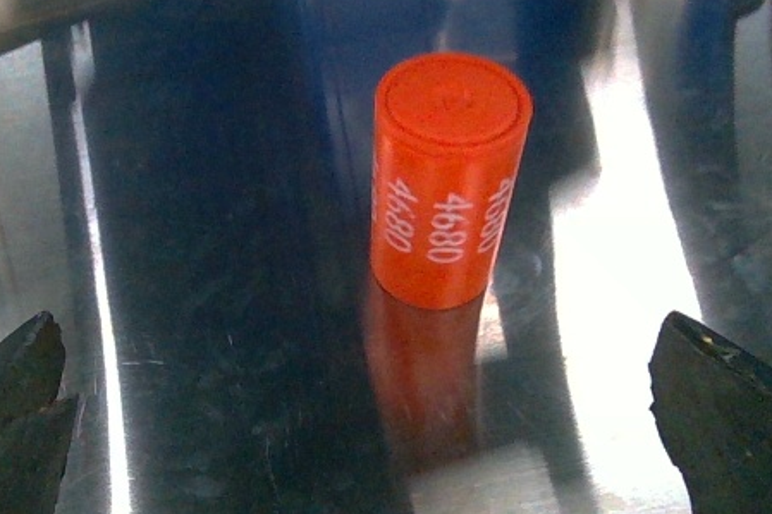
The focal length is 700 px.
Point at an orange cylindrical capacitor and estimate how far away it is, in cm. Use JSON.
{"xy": [453, 110], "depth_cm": 21.8}
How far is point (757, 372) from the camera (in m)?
0.08
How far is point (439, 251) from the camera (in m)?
0.24
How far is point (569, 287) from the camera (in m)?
0.27
